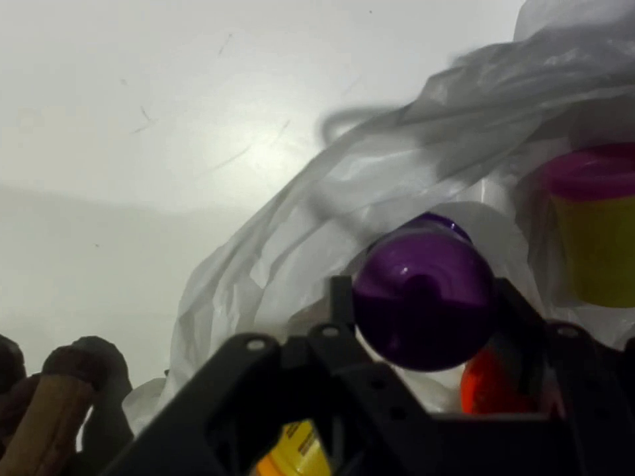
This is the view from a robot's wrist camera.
For the spot at (114, 219) and the pink lid seen at (618, 182), whose distance to the camera is larger?

the spot at (114, 219)

how far away is the purple container seen at (419, 264) from the camera in this shot
Use m.

0.15 metres

The spot at (13, 256) is further than the spot at (530, 240) by how much? Use m.

0.05 metres

Find the distance between the spot at (350, 124) and the camera. Use m.

0.22 metres

How far does the camera sit from the spot at (181, 174)? Use m.

0.24 metres

I'd like the distance from the camera to the spot at (476, 238). Use m.

0.22 metres

